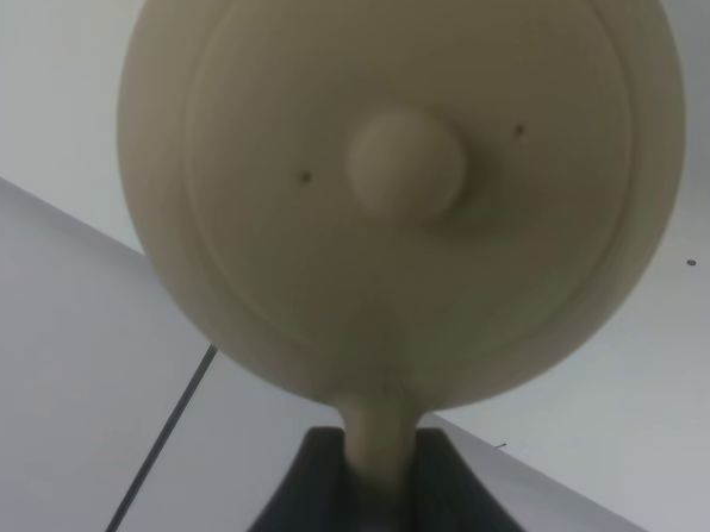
pixel (x=66, y=449) minus pixel (x=661, y=426) depth:
8.7 cm
pixel (x=27, y=202)/pixel (x=72, y=474) farther from lens:
pixel (x=72, y=474)
viewer distance to pixel (x=148, y=506):
42.3 cm
pixel (x=25, y=342) depth from viewpoint:
39.6 cm
true distance pixel (x=661, y=426) to pixel (x=66, y=449):
31.5 cm
distance between pixel (x=25, y=342) and pixel (x=12, y=181):
10.6 cm
